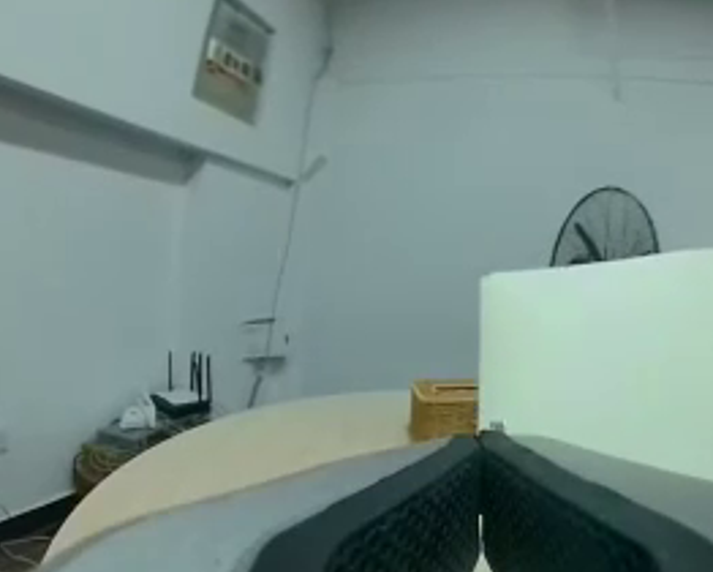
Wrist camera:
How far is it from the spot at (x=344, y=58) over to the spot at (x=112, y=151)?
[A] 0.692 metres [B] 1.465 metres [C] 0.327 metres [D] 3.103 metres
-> B
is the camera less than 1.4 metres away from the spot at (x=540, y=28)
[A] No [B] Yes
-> A
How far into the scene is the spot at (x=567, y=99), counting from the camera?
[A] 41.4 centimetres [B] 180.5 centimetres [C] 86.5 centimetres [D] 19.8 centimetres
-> B
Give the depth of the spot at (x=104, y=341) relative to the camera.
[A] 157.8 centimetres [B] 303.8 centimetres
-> A
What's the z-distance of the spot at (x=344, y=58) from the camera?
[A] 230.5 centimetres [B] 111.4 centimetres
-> A
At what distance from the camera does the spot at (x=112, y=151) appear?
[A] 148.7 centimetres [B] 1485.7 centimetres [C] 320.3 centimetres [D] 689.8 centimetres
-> A
